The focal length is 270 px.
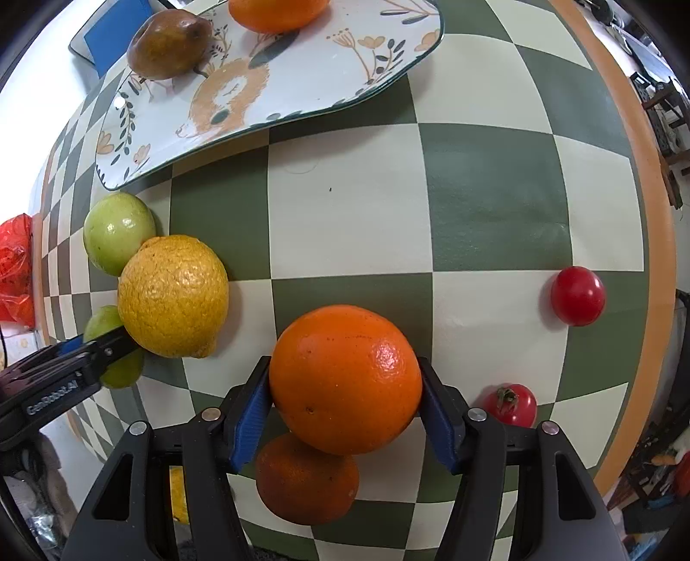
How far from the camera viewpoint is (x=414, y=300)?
0.12 m

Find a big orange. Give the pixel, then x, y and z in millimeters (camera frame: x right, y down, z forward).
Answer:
[345,380], at (1, 27, 79)

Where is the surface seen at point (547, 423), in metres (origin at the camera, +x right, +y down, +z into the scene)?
(0.069, 0.044, 0.061)

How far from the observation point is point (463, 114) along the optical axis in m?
0.10

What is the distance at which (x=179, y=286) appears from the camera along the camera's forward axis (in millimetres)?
93

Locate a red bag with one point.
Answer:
(15, 271)

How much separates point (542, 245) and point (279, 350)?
0.421ft

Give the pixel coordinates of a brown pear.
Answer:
(170, 43)

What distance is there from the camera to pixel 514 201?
10.2 centimetres

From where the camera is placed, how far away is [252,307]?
0.14m

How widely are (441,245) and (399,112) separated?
0.07 meters

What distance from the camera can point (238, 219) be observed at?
0.13 metres

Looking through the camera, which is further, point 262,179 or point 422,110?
point 262,179

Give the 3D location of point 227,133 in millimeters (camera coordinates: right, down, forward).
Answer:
(-54, -76, 101)

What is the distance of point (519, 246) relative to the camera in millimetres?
104

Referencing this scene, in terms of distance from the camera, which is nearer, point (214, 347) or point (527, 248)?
point (527, 248)

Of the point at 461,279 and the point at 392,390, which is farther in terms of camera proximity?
the point at 461,279

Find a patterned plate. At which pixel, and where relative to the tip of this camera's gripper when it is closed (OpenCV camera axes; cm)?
(301, 90), offset (-2.2, -14.3, -2.1)

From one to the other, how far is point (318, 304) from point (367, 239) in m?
0.04

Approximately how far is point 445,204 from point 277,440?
0.14 metres

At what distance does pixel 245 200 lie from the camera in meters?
0.13

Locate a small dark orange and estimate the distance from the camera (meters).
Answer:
(306, 479), 0.094 meters
